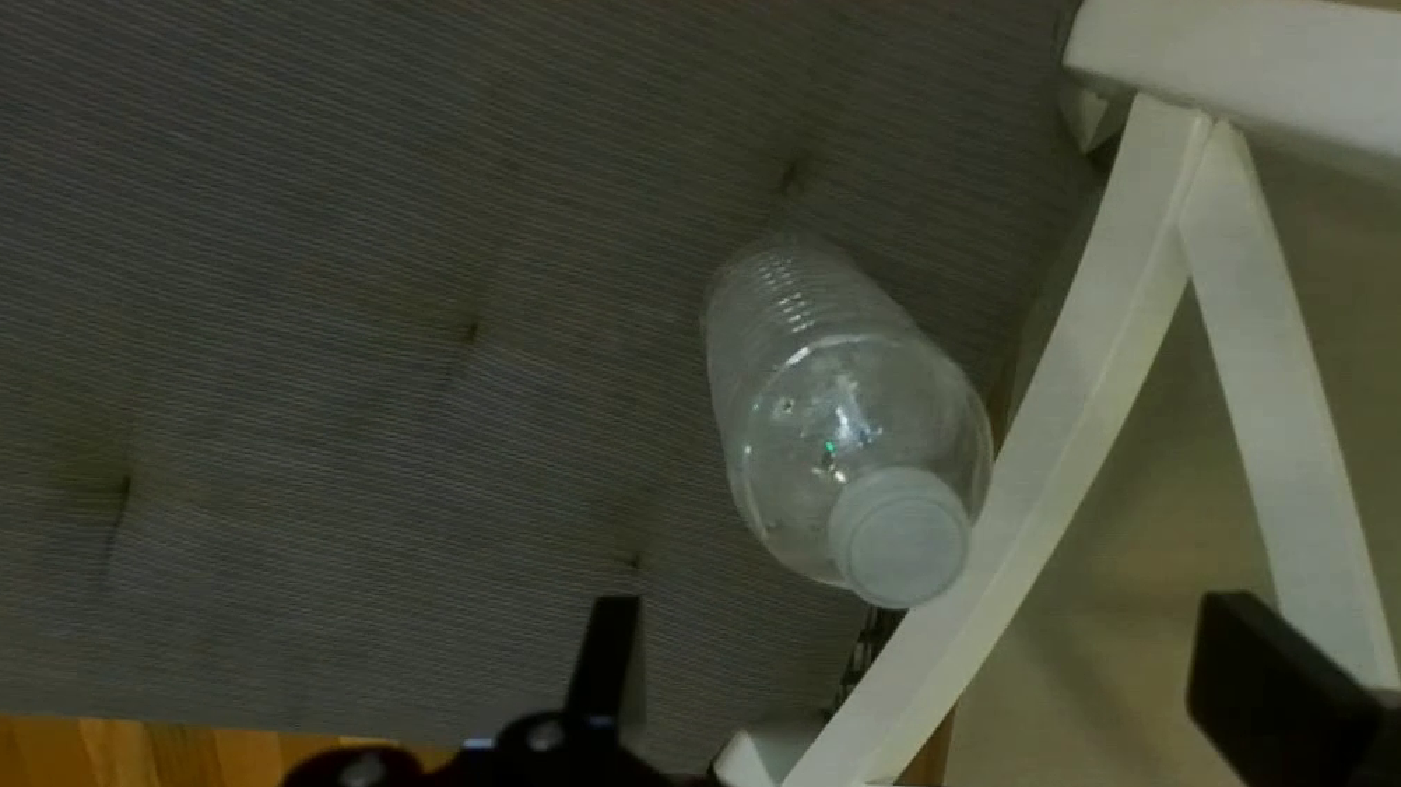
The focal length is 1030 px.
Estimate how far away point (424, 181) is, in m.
0.341
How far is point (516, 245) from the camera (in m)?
0.357
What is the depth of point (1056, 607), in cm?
87.1
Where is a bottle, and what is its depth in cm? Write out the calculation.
Location: (846, 406)
Endpoints: (742, 515), (928, 339)
Span in the image = sqrt((928 - 742)^2 + (515 - 339)^2) = 256 px
Actual span ≈ 6.0 cm
Distance from the camera = focal length * actual span / span in the image = 1030 * 6.0 / 256 = 24.1 cm
